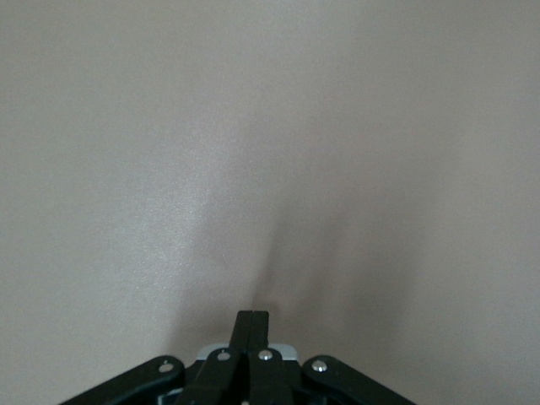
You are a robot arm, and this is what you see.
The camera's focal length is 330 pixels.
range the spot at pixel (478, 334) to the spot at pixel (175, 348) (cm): 16
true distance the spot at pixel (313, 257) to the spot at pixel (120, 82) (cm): 14
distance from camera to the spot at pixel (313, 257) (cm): 17
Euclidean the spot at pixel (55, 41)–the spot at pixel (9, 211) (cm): 9
